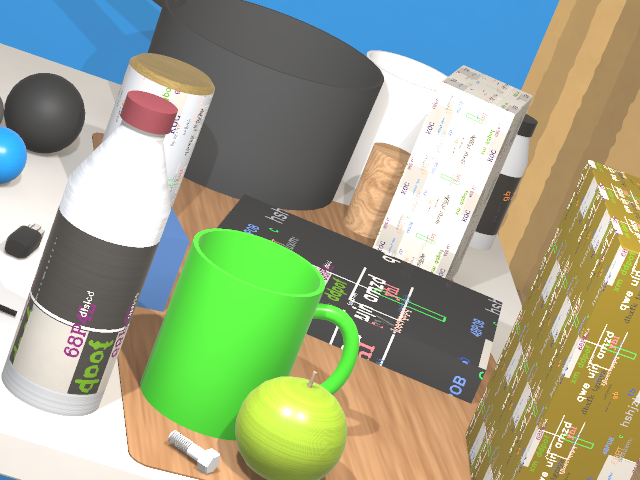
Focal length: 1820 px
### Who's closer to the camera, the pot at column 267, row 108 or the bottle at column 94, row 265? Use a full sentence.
Comparing the pot at column 267, row 108 and the bottle at column 94, row 265, the smaller distance from the camera belongs to the bottle.

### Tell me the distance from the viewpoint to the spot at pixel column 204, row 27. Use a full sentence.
The spot at pixel column 204, row 27 has a depth from the camera of 162.9 centimetres.

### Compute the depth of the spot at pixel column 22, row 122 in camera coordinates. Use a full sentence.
The distance between the camera and the spot at pixel column 22, row 122 comes out to 140.1 centimetres.

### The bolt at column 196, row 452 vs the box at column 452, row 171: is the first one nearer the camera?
yes

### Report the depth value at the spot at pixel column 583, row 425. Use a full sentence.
Relative to the camera, the spot at pixel column 583, row 425 sits at a depth of 105.5 centimetres.

